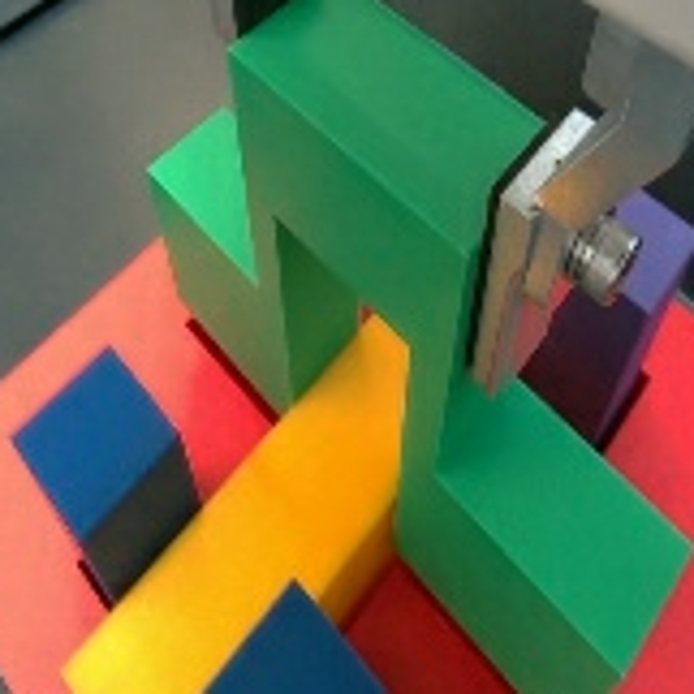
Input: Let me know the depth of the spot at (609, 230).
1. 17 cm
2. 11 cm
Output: 2. 11 cm
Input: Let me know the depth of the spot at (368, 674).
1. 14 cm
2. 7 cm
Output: 1. 14 cm
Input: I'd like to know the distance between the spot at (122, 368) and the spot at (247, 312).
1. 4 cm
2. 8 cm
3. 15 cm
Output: 1. 4 cm
